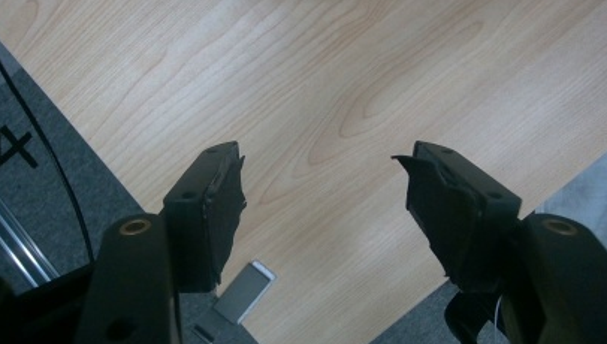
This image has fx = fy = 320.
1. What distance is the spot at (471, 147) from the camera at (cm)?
~22.9 cm
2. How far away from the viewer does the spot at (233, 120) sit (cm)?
~23.2 cm
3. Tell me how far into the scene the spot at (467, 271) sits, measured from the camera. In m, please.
~0.080 m
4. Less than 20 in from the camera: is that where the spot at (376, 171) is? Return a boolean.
True
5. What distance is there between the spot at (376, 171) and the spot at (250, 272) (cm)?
~11.7 cm
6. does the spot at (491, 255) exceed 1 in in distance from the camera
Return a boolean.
True
